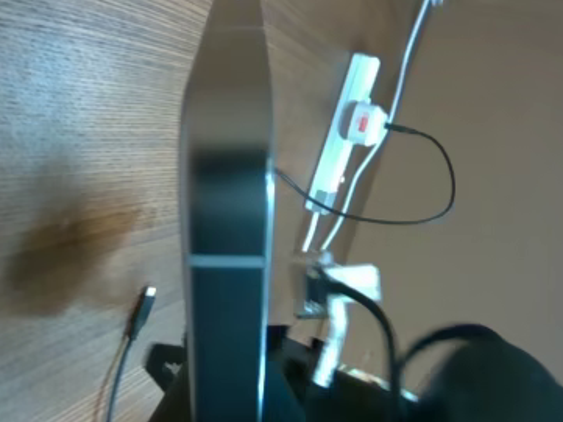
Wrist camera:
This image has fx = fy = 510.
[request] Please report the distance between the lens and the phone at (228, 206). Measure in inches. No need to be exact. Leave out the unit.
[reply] 2
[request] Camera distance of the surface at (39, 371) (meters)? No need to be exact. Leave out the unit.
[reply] 0.28
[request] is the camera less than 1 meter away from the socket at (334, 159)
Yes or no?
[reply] yes
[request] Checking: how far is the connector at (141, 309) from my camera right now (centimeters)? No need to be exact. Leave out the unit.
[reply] 35
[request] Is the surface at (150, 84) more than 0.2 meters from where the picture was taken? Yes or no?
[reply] yes
